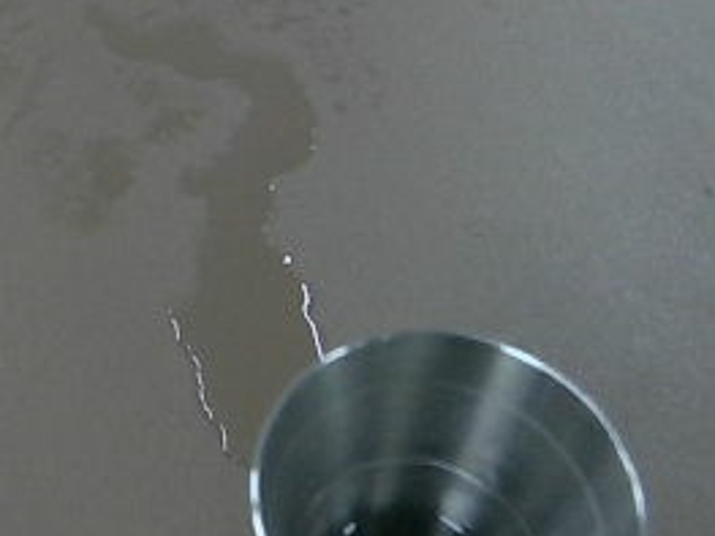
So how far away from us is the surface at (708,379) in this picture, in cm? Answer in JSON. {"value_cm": 31.9}
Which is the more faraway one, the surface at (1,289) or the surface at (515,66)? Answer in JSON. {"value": "surface at (515,66)"}
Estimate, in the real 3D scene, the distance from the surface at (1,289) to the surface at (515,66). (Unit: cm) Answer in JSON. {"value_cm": 16.7}
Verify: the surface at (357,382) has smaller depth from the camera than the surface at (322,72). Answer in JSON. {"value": true}
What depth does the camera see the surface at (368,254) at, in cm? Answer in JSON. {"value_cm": 32.9}
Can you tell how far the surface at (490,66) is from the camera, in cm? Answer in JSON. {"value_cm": 38.0}
